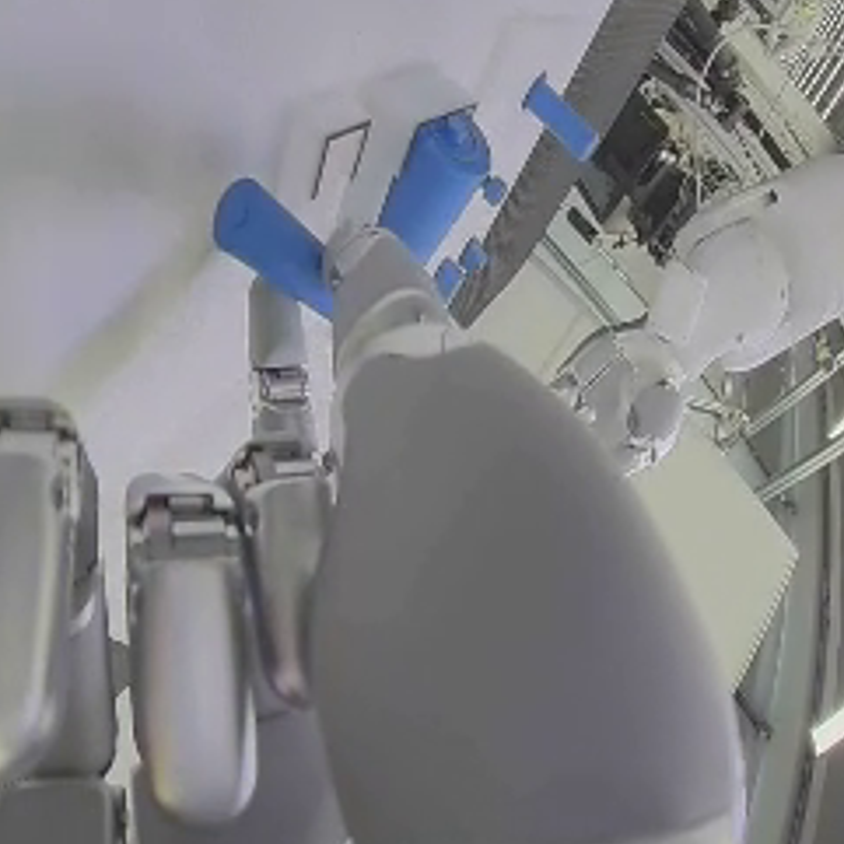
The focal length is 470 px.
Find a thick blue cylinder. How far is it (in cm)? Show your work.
Location: (443, 162)
Edge pixels: (404, 162), (468, 204)
Size in pixels = √((468 − 404)² + (204 − 162)²) = 77 px
Physical size ≈ 2.5 cm
Depth = focal length × physical size ÷ size in pixels = 470 × 2.5 ÷ 77 = 15.3 cm
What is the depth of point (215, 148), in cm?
10.6
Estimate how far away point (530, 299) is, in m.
1.226
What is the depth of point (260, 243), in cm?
12.0
